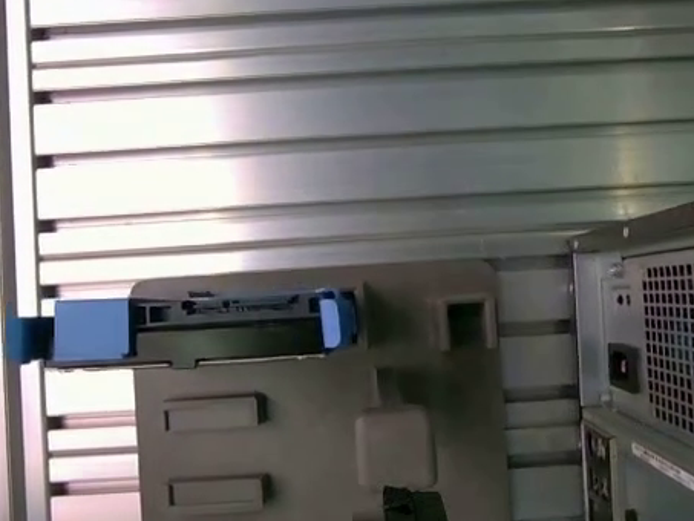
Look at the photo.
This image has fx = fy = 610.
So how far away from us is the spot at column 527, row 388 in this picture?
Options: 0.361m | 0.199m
0.361m
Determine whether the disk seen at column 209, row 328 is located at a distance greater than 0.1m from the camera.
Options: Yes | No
Yes
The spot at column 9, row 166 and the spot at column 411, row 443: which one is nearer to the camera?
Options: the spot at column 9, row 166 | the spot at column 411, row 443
the spot at column 411, row 443
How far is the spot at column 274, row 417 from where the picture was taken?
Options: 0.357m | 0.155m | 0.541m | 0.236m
0.357m
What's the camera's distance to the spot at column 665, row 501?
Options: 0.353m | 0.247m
0.247m
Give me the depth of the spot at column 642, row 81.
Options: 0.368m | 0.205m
0.368m
